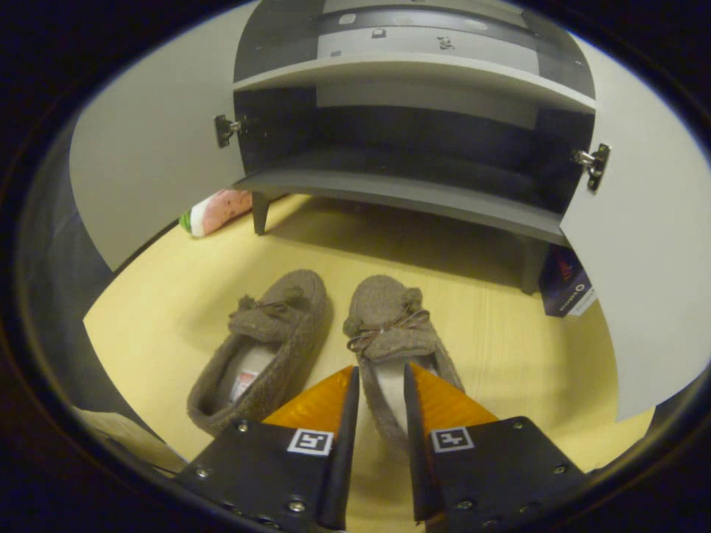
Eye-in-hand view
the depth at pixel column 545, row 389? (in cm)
Pixel column 545, row 389 sits about 16.8cm away.
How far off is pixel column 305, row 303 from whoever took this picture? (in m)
It's about 0.227m away.
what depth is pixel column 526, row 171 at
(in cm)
It's about 38.0cm away.
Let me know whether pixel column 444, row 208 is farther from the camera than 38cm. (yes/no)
No.
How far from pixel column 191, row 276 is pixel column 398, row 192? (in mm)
Estimated: 372mm.
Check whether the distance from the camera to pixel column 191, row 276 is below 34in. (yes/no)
Yes.
